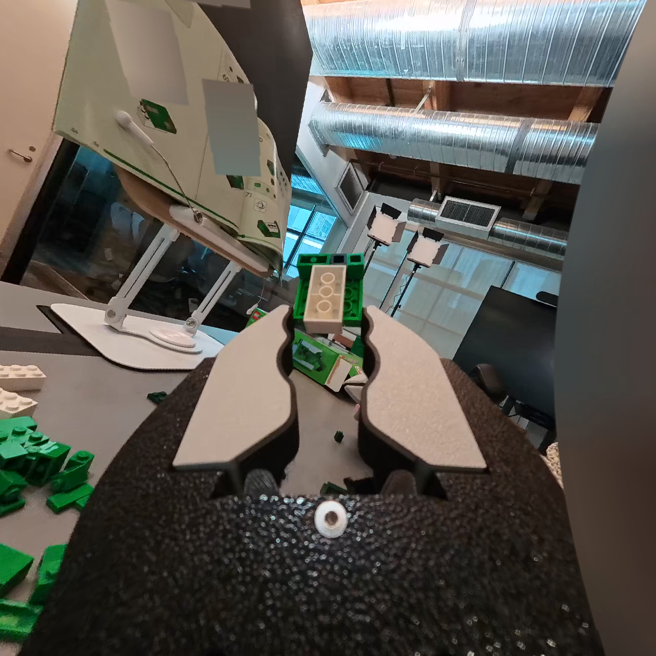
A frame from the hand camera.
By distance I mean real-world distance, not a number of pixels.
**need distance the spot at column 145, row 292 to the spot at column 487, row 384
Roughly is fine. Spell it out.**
One hundred thirty-one inches.

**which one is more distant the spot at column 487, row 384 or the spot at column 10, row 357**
The spot at column 487, row 384.

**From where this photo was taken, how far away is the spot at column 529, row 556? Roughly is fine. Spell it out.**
Two inches.

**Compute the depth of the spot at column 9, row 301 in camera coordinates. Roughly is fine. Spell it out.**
Eleven inches.

